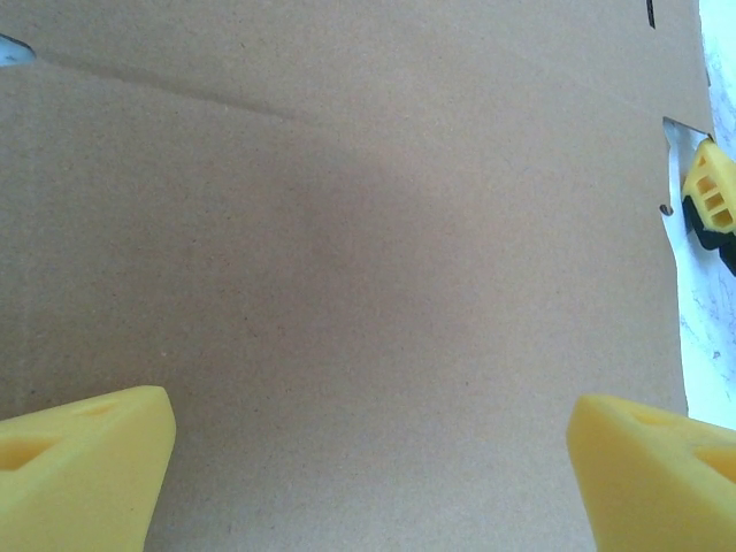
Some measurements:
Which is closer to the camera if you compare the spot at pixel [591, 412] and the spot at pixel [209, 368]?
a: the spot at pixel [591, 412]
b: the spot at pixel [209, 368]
a

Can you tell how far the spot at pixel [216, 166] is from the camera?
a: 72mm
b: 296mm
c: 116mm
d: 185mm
c

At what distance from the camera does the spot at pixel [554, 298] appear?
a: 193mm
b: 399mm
a

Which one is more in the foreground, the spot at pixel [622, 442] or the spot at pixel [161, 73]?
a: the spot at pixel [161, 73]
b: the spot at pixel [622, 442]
b

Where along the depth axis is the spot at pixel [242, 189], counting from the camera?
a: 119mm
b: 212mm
a

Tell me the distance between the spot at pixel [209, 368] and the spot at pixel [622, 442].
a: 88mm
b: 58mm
a

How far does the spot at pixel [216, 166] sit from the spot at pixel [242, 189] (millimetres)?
8mm.

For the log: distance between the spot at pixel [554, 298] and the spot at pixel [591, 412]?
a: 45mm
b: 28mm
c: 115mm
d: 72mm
c

